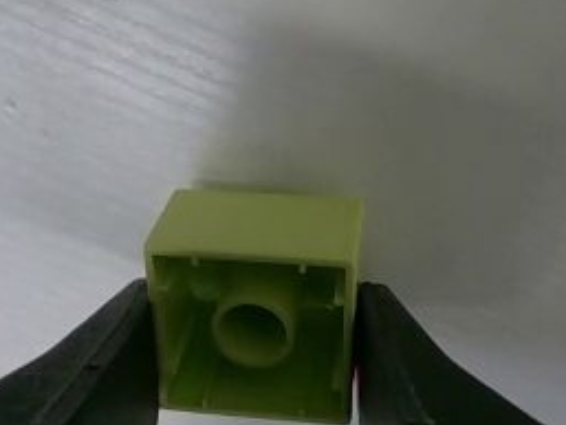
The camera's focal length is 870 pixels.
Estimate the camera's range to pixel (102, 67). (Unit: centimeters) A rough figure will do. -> about 14 cm
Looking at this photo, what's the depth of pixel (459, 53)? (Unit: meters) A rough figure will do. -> about 0.13 m
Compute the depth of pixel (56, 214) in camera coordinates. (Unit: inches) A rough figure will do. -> about 6 in
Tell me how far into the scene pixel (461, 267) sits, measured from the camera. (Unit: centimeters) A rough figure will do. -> about 15 cm
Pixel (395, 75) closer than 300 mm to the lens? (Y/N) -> Y
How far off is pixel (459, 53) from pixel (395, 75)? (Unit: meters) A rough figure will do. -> about 0.01 m
